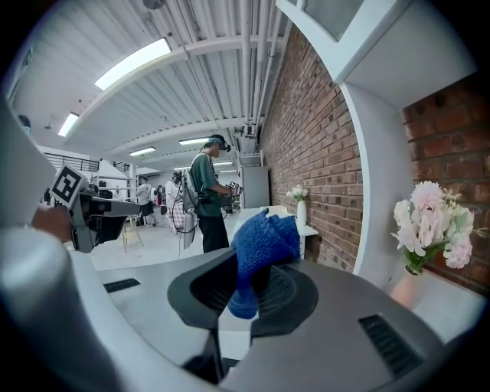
1. Report the depth value at the cloth at 264,244. (Unit: centimeters)
approx. 7.3cm
2. Between point 295,144 and point 252,126, what's closest to the camera?
point 295,144
3. How far away does point 288,260 sit from the point where this was shot (centimeters)?
approx. 7.2cm
4. Tell me the distance from the camera to point 354,197. (Unit: centimeters)
approx. 43.6cm
5. camera to point 329,189 distance pls
(Unit: centimeters)
approx. 62.0cm
6. Give me the depth of point 247,193. (Unit: centimeters)
approx. 219.4cm
7. how far is it the cloth at 264,244 to point 252,126
(Unit: centimeters)
approx. 273.4cm
8. How far is point 247,193 from point 295,144 (centimeters)?
approx. 134.8cm
